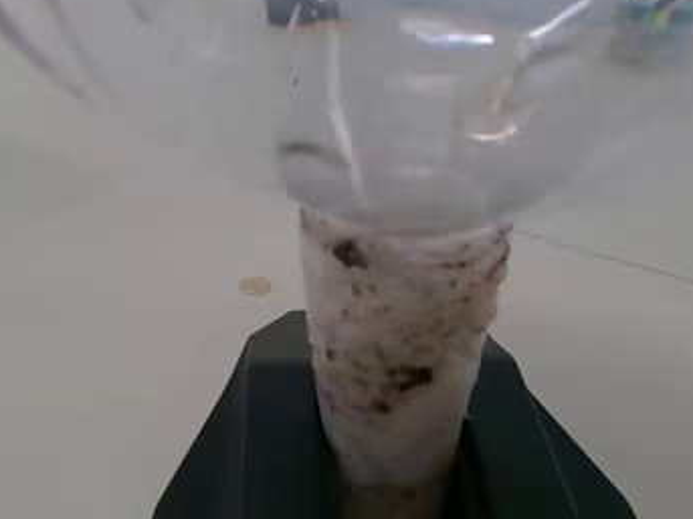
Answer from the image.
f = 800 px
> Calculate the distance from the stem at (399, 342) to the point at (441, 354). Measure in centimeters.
0.4 cm
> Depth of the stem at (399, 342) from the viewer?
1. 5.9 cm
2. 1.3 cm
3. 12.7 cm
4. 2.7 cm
1
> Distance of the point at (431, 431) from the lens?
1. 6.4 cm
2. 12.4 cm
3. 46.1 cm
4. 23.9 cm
1
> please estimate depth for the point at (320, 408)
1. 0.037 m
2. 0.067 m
2
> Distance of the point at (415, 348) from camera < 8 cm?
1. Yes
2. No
1
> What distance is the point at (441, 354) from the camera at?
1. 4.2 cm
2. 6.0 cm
2
